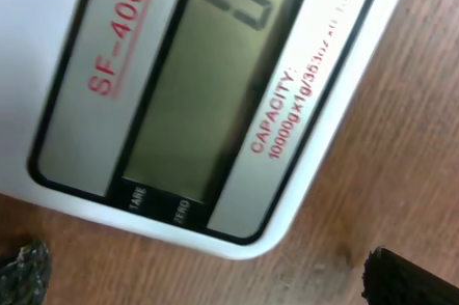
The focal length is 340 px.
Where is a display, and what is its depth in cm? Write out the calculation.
Location: (232, 25)
Edges: (164, 60), (254, 94)
Apparent size = √((254 - 164)² + (94 - 60)²) = 96 px
Actual size ≈ 2.1 cm
Distance = focal length × actual size / apparent size = 340 × 2.1 / 96 = 7.4 cm
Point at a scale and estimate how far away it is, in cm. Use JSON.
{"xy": [124, 87], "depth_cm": 7.0}
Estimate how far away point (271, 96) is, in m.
0.075
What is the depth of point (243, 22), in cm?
7.1
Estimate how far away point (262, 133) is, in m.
0.077
